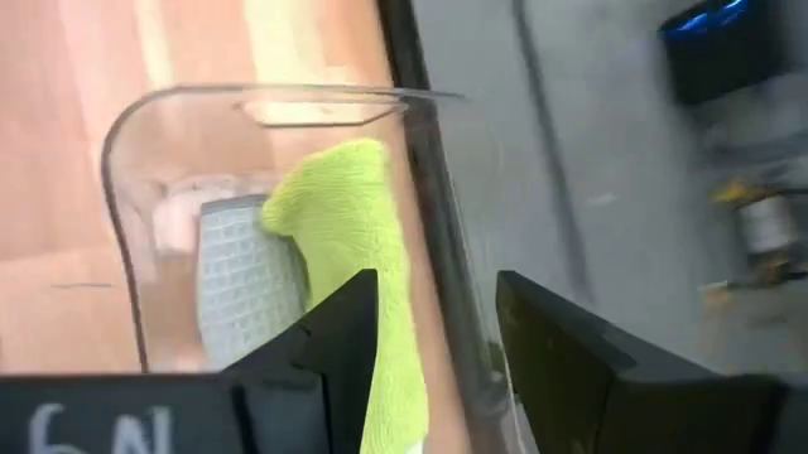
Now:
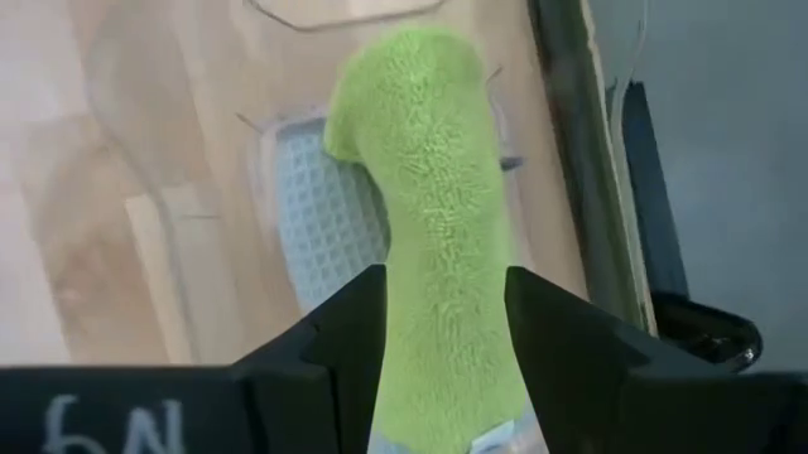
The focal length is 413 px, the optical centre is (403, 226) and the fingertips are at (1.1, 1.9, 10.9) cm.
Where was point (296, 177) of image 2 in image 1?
[225, 246]
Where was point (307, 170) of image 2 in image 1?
[238, 241]
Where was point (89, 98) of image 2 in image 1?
out of view
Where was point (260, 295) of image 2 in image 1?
[168, 364]
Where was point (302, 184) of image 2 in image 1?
[232, 253]
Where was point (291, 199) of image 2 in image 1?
[218, 266]
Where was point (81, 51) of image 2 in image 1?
out of view
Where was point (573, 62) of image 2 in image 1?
[437, 179]
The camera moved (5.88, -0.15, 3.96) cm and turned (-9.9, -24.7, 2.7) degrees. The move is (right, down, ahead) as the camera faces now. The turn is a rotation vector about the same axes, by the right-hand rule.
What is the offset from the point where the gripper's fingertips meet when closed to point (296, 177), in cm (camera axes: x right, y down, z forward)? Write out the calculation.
Same point in image 1: (225, 246)
Lens distortion: small
Without the rotation = (225, 246) rotated by (9.9, 24.7, -2.7) degrees = (412, 178)
Parallax in x = 412 - 296 = 116 px
Pixels from centre = 412 - 403 = 9 px
Depth = (focal length * move right - pixels from centre * move ahead) / parallax = (413 * 5.88 - 9 * 3.96) / 116 = (2428.44 - 35.64) / 116 = 2392.8 / 116 = 20.6 cm
Right of the camera = (x - centre x) * depth / focal length = (296 - 403) * 20.6 / 413 = -5.3 cm
Down from the camera = (y - centre y) * depth / focal length = (177 - 226) * 20.6 / 413 = -2.4 cm
From the fingertips = (right, down, depth) - fingertips = (-5.3, -2.4, 20.6) - (1.1, 1.9, 10.9) = (-6.4, -4.3, 9.7) cm
Would the fingertips close on that exact spot? no
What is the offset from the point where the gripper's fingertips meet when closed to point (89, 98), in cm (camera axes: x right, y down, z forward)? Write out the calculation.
Same point in image 1: out of view, so can't triangulate
Estimated depth ~ 21.4 cm
Right of the camera ~ -16.5 cm
Down from the camera ~ -6.7 cm
From the fingertips = (right, down, depth) - fingertips = (-16.5, -6.7, 21.4) - (1.1, 1.9, 10.9) = (-17.6, -8.6, 10.5) cm
Would the fingertips close on that exact spot? no
